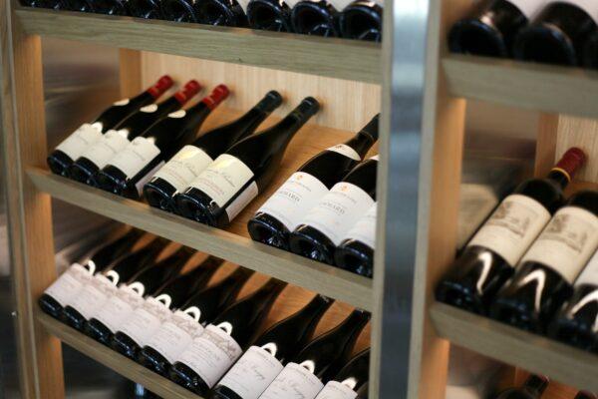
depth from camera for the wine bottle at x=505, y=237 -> 1419 millimeters.
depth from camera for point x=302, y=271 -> 1568 millimeters.
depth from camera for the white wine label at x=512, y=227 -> 1426 millimeters.
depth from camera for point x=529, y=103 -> 1308 millimeters.
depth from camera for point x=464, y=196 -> 1467 millimeters.
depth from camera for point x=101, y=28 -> 1743 millimeters.
